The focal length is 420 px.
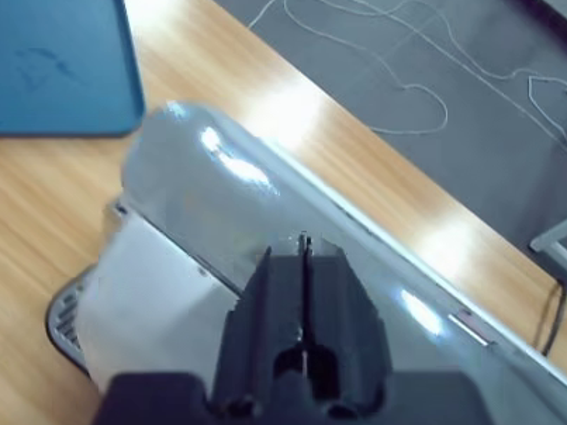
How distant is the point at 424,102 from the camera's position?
6.416ft

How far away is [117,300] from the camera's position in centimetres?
11.3

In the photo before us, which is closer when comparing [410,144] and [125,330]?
[125,330]

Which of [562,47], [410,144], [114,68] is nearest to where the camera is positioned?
[114,68]

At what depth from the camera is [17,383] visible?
260mm

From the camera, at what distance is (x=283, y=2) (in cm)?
203.2

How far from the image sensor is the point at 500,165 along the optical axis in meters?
1.88

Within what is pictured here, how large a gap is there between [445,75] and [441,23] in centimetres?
45.7

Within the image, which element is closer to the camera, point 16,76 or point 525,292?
point 16,76

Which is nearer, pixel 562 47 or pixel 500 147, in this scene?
pixel 500 147

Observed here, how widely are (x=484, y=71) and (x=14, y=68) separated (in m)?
2.37

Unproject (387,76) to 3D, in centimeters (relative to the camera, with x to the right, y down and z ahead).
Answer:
(46.7, -60.0, 197.1)

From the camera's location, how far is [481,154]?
73.99 inches

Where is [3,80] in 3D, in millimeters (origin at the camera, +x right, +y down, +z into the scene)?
(-246, -114, 389)

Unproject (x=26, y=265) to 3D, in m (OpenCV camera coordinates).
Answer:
(-0.188, 0.039, 0.305)

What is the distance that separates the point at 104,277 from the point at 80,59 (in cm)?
38.5

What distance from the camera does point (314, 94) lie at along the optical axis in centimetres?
52.2

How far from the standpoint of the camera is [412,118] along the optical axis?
6.087ft

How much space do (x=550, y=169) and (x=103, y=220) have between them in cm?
218.0

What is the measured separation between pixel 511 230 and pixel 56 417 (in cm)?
175.8

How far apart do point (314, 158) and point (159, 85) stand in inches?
6.85

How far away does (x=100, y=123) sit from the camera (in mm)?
397

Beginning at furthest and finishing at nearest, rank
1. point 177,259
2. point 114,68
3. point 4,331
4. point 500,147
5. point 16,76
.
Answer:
point 500,147
point 114,68
point 16,76
point 4,331
point 177,259
